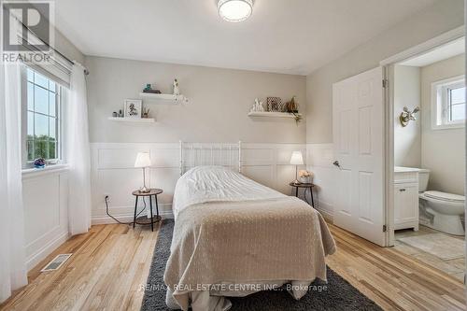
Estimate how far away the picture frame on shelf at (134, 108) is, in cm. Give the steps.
Edge pixels: (133, 99), (133, 117)
Physical size: about 28.8 cm
Size in the image = 117 - 99 = 18 px
Focal length: about 210 px
Distance = focal length * physical size / size in the image = 210 * 28.8 / 18 = 336.0 cm
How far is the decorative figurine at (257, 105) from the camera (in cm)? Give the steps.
Edge pixels: (257, 97), (257, 112)
Physical size: about 25.3 cm
Size in the image = 112 - 97 = 15 px
Distance = focal length * physical size / size in the image = 210 * 25.3 / 15 = 354.2 cm
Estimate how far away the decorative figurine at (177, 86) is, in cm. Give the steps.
Edge pixels: (175, 78), (177, 95)
Physical size: about 27.1 cm
Size in the image = sqrt((177 - 175)^2 + (95 - 78)^2) = 17 px
Distance = focal length * physical size / size in the image = 210 * 27.1 / 17 = 334.8 cm
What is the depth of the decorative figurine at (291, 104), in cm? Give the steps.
Edge pixels: (292, 96), (292, 113)
Physical size: about 30.9 cm
Size in the image = 113 - 96 = 17 px
Distance = focal length * physical size / size in the image = 210 * 30.9 / 17 = 381.7 cm
